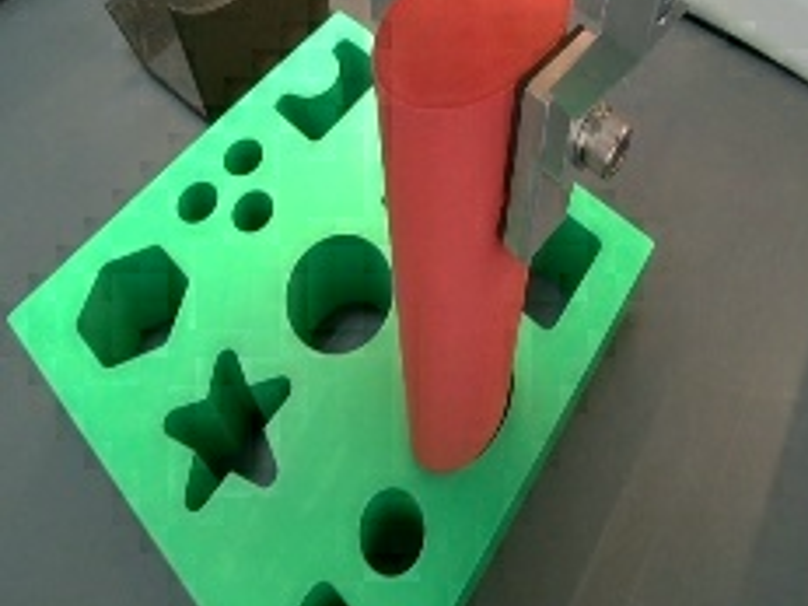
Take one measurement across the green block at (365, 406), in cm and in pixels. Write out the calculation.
Real size ≈ 23.2 cm
Edge pixels: (112, 221), (513, 515)
Size in pixels = √((513 - 112)² + (515 - 221)²) = 497 px
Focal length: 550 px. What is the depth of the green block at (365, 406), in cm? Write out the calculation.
Depth = focal length · real size / size in pixels = 550 · 23.2 / 497 = 25.7 cm
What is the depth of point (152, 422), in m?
0.240
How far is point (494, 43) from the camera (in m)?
0.117
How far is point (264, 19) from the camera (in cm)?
37.8
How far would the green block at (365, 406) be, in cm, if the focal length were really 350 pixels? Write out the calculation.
Depth = focal length · real size / size in pixels = 350 · 23.2 / 497 = 16.3 cm
